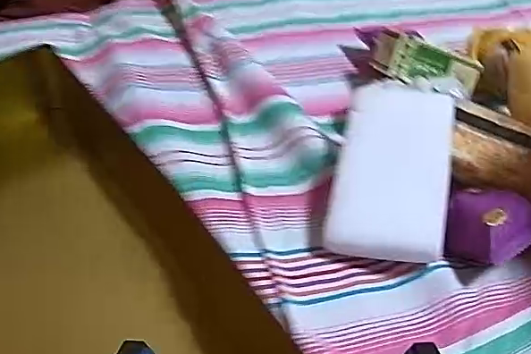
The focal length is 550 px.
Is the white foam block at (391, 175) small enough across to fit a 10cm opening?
Yes
